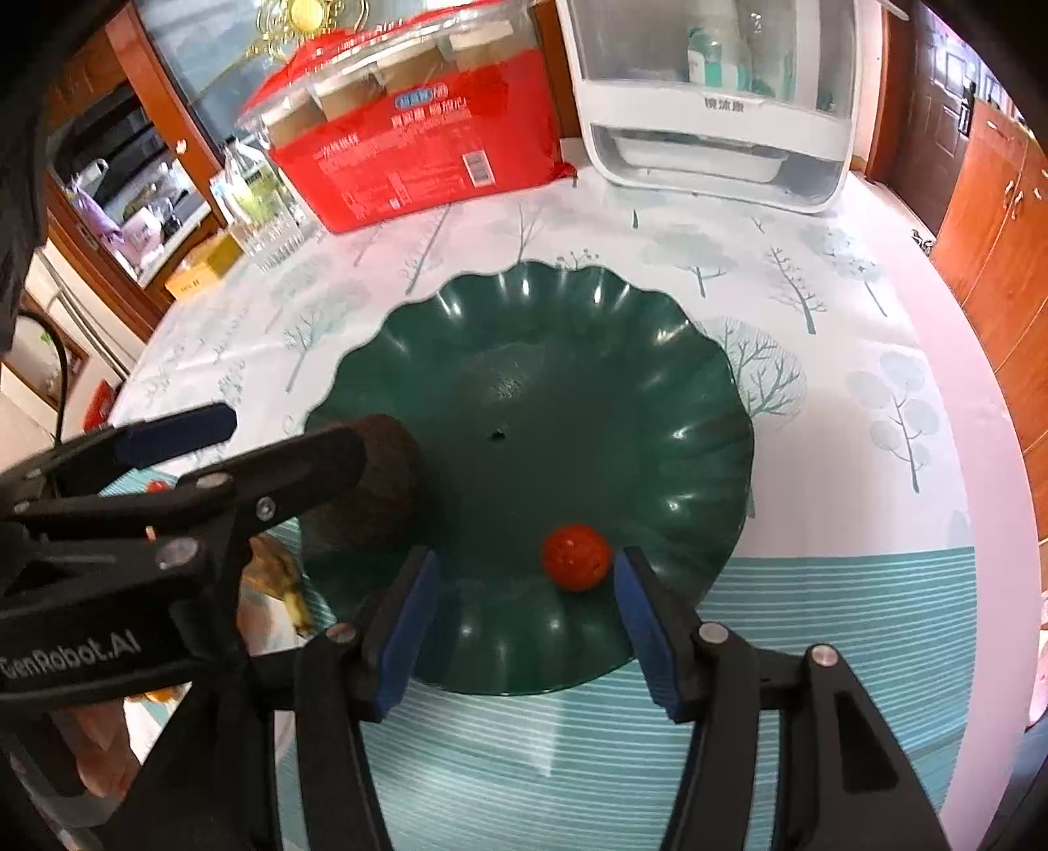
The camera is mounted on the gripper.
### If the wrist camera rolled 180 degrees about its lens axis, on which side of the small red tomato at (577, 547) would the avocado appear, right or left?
right

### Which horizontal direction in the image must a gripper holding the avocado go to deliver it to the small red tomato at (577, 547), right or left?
right

